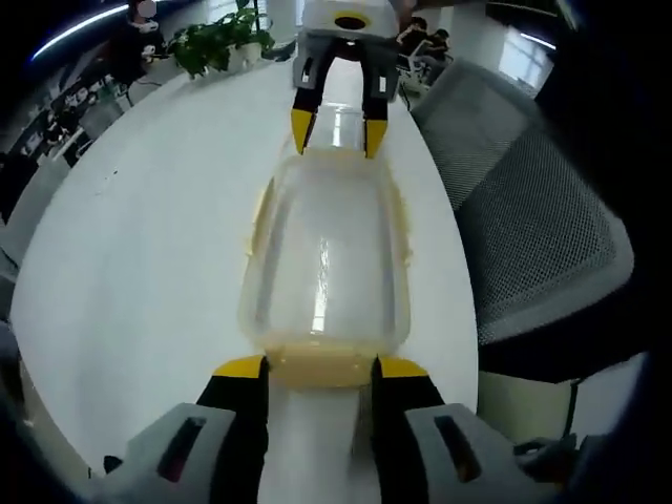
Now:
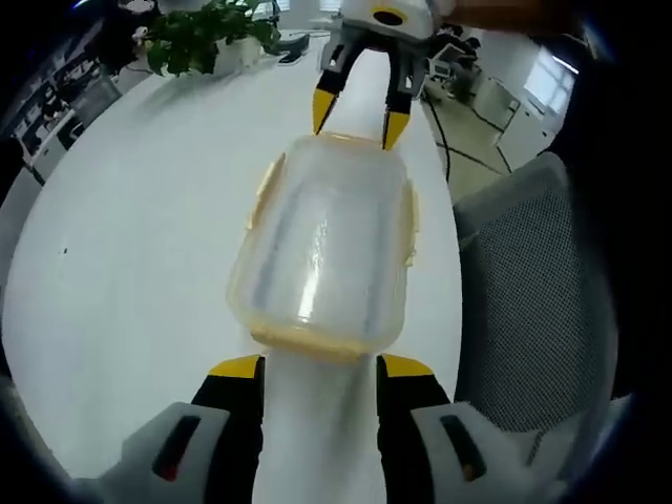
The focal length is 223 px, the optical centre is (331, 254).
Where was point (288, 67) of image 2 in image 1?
[282, 64]
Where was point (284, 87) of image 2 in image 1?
[284, 74]
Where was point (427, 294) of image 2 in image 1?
[397, 138]
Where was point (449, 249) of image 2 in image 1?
[409, 125]
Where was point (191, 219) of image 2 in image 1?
[239, 124]
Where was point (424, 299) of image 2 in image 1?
[396, 139]
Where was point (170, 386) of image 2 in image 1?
[217, 192]
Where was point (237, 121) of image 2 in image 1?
[257, 90]
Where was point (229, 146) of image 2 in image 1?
[256, 99]
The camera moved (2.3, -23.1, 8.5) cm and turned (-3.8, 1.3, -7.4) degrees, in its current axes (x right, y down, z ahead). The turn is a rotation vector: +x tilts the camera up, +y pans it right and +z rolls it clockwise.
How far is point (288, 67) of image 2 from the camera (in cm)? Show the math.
Match in image 1: (282, 64)
Lens distortion: too large to triangulate
Estimated depth ≈ 44.9 cm
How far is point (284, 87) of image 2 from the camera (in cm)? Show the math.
Match in image 1: (284, 74)
Lens distortion: too large to triangulate
Estimated depth ≈ 37.8 cm
